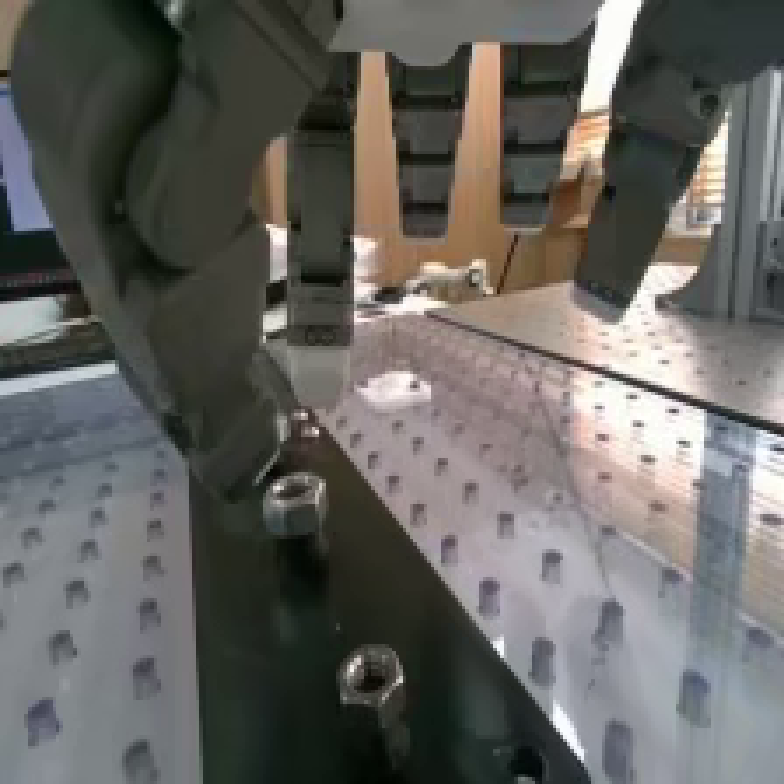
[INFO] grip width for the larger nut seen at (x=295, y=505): 2.0 cm.
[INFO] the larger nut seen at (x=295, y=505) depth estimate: 14.8 cm.
